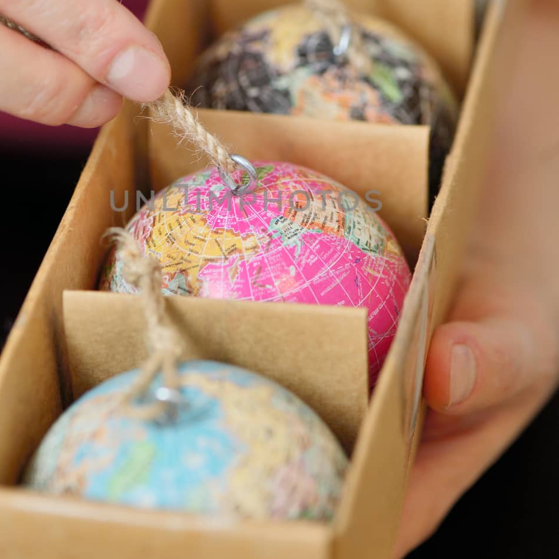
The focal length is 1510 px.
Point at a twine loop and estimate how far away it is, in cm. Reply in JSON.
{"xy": [167, 105], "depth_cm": 29.3}
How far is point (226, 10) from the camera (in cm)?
39.3
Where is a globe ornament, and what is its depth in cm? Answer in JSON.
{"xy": [196, 449], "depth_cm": 24.8}
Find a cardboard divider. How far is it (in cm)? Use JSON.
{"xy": [239, 342], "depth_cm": 27.5}
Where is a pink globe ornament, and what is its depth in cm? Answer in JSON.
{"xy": [272, 247], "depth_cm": 28.9}
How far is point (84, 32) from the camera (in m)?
0.28
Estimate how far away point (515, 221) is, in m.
0.40
